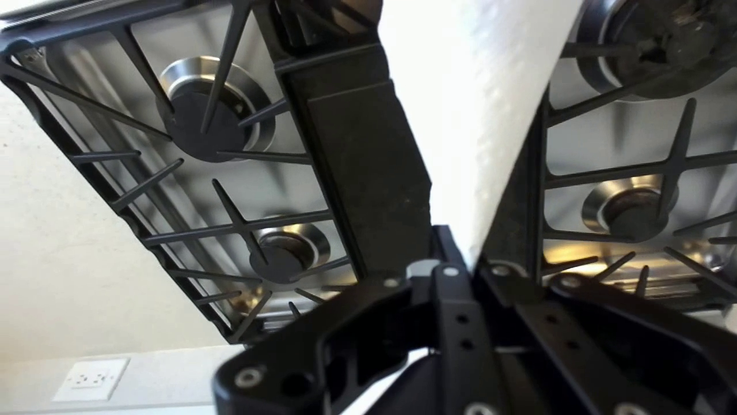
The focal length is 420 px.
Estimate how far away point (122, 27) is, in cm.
39.1
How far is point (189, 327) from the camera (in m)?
0.75
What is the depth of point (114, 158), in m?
0.47
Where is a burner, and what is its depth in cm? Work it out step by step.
Pixel: (187, 76)
Edge pixels: (164, 122), (264, 92)
Span in the image = √((264 − 164)² + (122 − 92)²) = 104 px
Actual span ≈ 11.0 cm
Depth = focal length × actual span ÷ span in the image = 420 × 11.0 ÷ 104 = 44.4 cm
